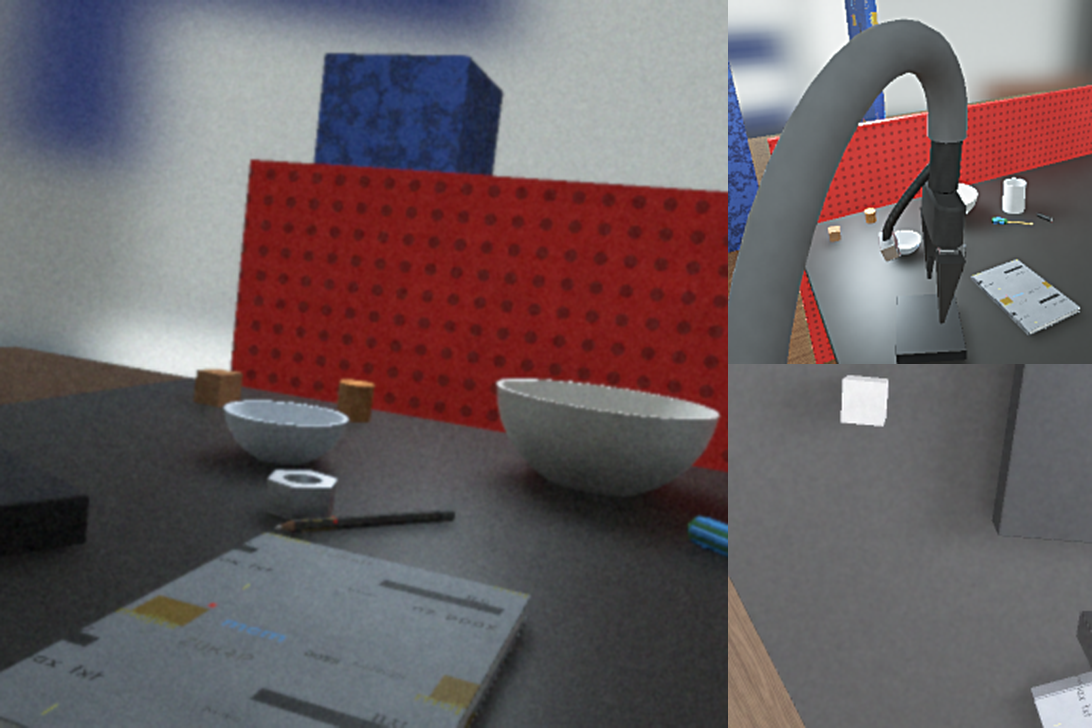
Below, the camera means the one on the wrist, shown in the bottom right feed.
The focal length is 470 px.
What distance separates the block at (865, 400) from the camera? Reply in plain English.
The block at (865, 400) has a depth from the camera of 25.7 centimetres.
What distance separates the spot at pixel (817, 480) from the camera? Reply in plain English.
The spot at pixel (817, 480) has a depth from the camera of 30.2 centimetres.
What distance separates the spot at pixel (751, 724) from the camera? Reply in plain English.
The spot at pixel (751, 724) has a depth from the camera of 133.3 centimetres.
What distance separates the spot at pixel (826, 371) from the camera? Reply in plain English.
The spot at pixel (826, 371) has a depth from the camera of 27.3 centimetres.
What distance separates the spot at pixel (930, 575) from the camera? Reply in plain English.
The spot at pixel (930, 575) has a depth from the camera of 33.2 centimetres.
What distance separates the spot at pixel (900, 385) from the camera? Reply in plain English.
The spot at pixel (900, 385) has a depth from the camera of 27.6 centimetres.
